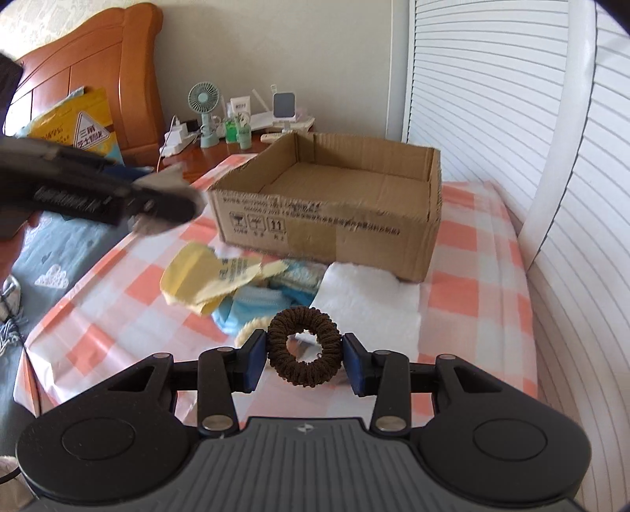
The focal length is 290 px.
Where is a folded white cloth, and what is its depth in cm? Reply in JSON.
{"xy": [370, 303], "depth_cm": 25.1}
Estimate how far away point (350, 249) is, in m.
0.297
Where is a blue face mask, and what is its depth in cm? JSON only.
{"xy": [256, 311], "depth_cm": 25.2}
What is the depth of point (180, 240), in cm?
38.1
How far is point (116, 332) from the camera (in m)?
0.268
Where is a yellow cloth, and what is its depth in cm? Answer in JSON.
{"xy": [205, 278], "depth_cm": 27.4}
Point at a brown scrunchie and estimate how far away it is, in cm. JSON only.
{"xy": [304, 347], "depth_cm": 24.1}
